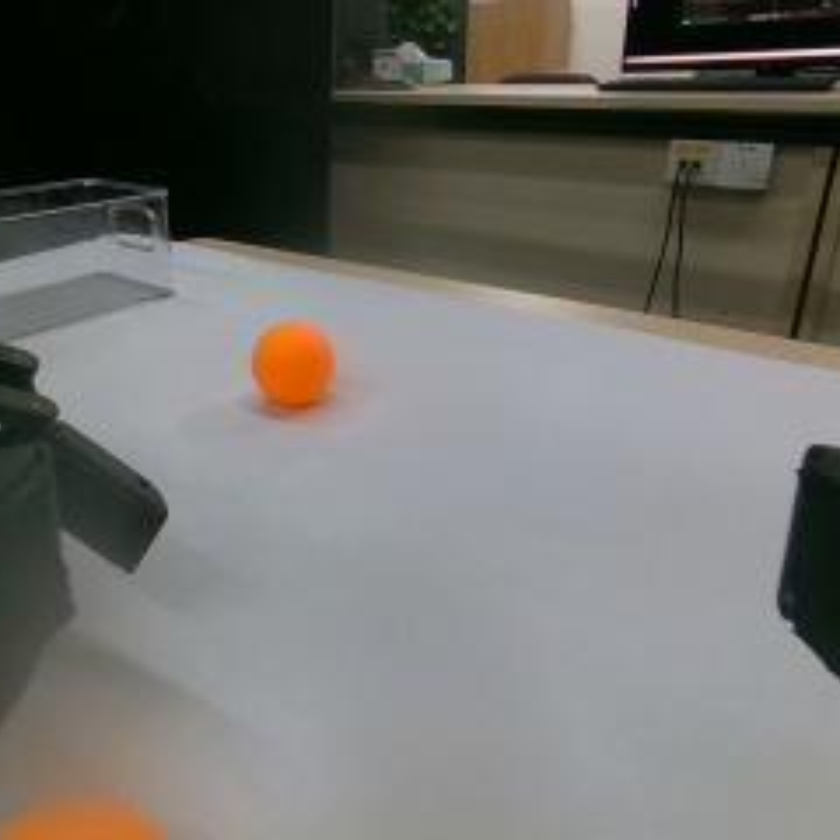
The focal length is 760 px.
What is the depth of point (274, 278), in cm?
57.4
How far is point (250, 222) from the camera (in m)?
1.269
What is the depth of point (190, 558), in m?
0.257
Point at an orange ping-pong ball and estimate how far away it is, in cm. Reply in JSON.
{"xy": [295, 351], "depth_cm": 34.9}
